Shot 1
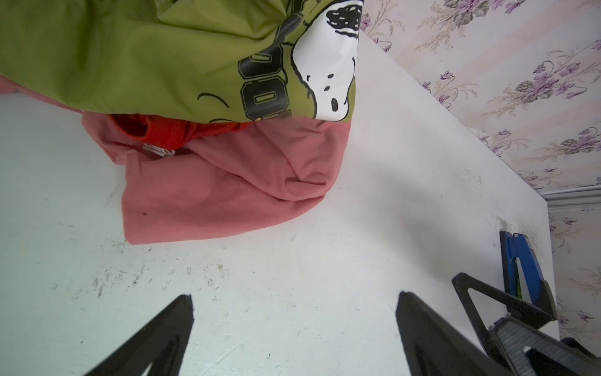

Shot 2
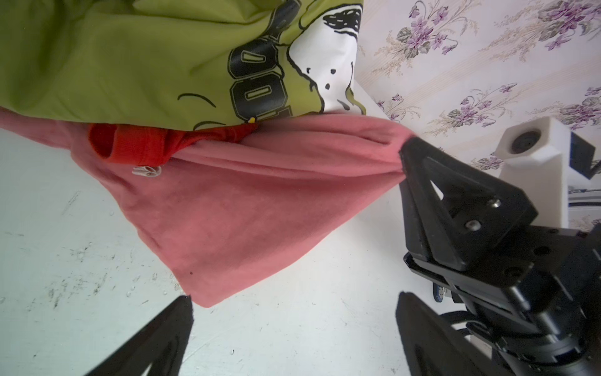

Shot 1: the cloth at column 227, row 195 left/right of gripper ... Left
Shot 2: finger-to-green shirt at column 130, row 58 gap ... 7 in
